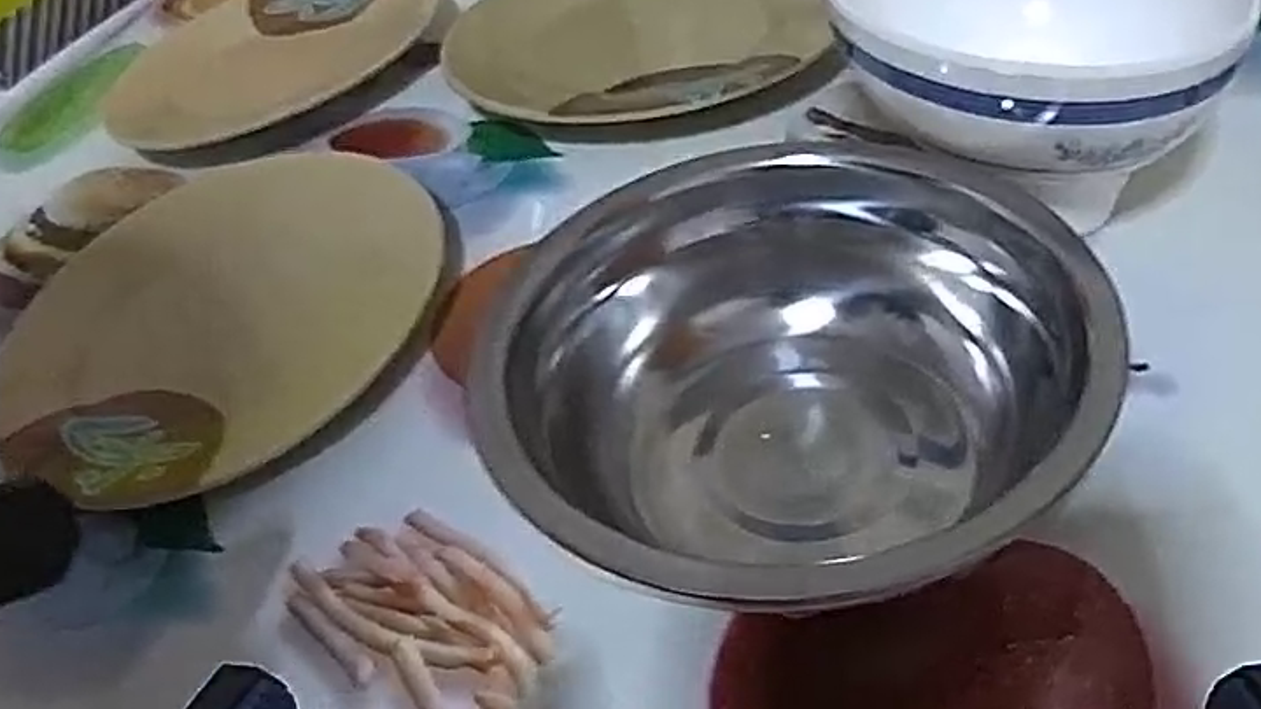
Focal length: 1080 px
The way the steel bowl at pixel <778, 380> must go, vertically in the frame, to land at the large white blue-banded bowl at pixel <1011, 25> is up.
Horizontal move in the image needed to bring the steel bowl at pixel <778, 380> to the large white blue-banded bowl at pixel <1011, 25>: right.
